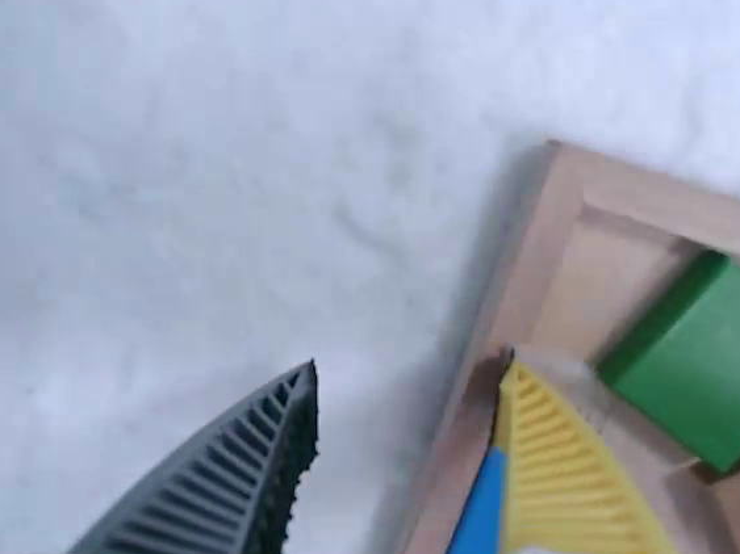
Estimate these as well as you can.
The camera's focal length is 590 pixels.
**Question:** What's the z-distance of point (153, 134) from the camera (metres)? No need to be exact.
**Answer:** approximately 0.12 m

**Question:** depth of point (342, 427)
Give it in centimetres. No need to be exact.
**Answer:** approximately 14 cm

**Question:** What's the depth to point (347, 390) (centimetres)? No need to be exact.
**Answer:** approximately 13 cm

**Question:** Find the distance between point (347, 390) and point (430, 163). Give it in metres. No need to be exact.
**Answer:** approximately 0.05 m

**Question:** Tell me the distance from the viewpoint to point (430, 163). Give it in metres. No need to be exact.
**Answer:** approximately 0.12 m

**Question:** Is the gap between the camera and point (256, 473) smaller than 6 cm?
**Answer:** nope

